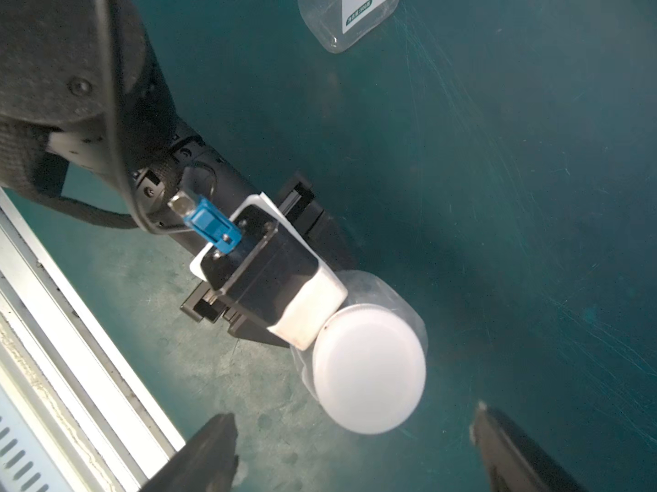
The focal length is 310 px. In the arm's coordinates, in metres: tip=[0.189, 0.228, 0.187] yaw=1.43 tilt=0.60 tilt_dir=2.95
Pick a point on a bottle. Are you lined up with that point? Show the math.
Bottle: pixel (340, 21)
Where the gripper would land if it went straight down: (351, 410)
Gap right in the picture ≈ -0.007 m
Gap up in the picture ≈ 0.260 m
Picture right, in the arm's axes = (cos(yaw), sin(yaw)) = (cos(1.43), sin(1.43)) = (0.140, 0.990)
Picture up, in the arm's axes = (-sin(yaw), cos(yaw)) = (-0.990, 0.140)
Move = gap right × picture right + gap up × picture up = -0.007 × (0.140, 0.990) + 0.260 × (-0.990, 0.140) = (-0.258, 0.029) m
Target = tip + move = (0.189, 0.228) + (-0.258, 0.029) = (-0.069, 0.257) m
Distance to move = √((-0.258)² + 0.029²) = 0.260 m
Lined up (within 0.02 m)? 0.260 ≥ 0.02, so no
